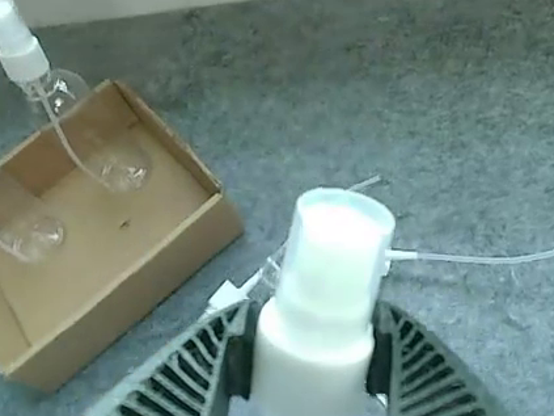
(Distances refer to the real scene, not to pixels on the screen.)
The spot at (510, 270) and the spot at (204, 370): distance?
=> About 24.1 cm apart.
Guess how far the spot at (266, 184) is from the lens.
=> About 38.8 cm from the camera.
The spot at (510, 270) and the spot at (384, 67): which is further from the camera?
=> Farther: the spot at (384, 67)
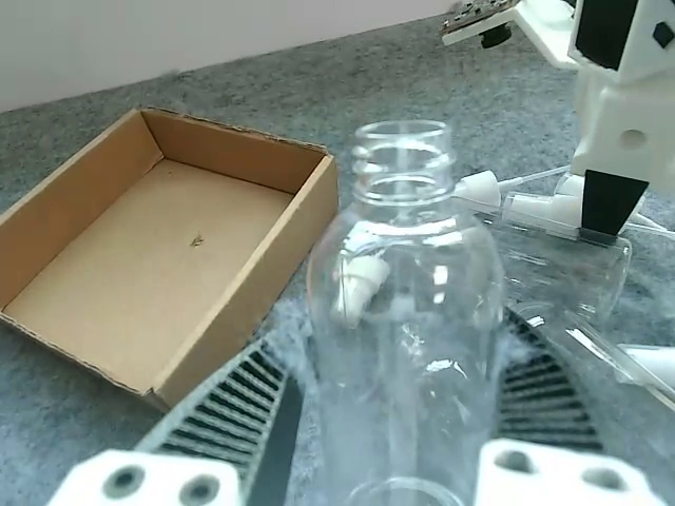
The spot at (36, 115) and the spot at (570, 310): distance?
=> About 43.9 cm apart.
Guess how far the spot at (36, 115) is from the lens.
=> About 41.2 cm from the camera.
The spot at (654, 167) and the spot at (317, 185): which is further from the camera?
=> Farther: the spot at (317, 185)
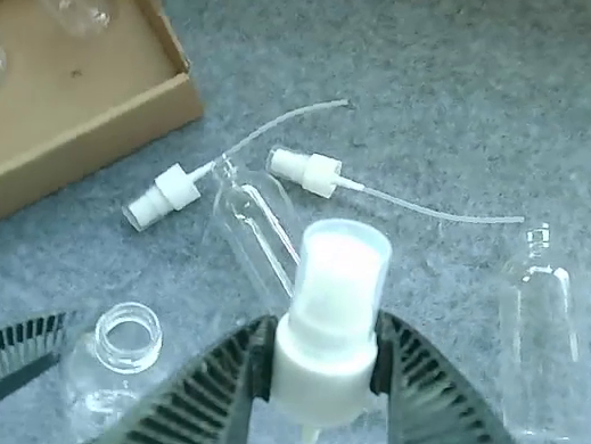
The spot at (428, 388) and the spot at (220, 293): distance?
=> About 20.7 cm apart.
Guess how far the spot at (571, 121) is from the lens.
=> About 31.5 cm from the camera.
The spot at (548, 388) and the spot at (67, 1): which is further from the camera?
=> Farther: the spot at (67, 1)
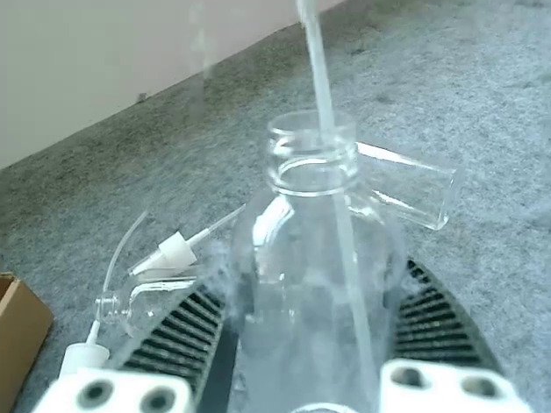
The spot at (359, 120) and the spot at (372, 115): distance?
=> About 1.4 cm apart.
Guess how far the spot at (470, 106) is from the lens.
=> About 36.3 cm from the camera.
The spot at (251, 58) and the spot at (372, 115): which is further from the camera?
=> Farther: the spot at (251, 58)
